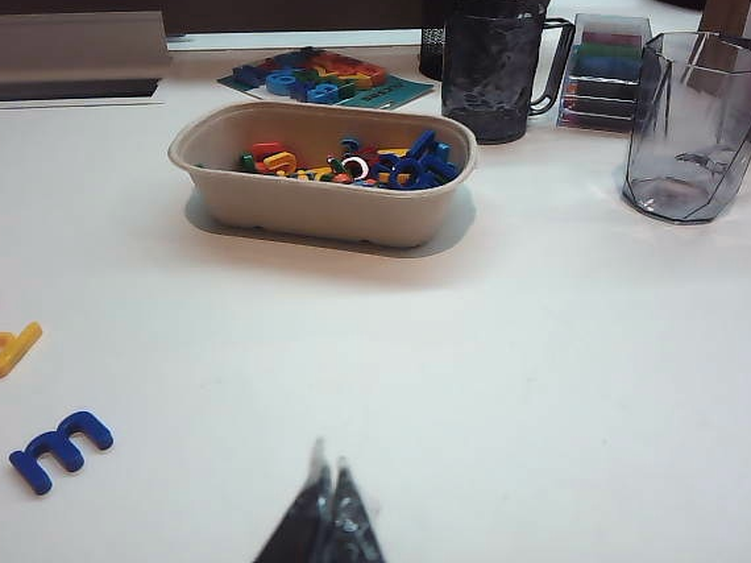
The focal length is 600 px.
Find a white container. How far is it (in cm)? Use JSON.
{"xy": [276, 203], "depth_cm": 34.9}
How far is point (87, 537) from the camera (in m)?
0.217
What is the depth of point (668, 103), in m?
0.354
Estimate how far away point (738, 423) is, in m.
0.259
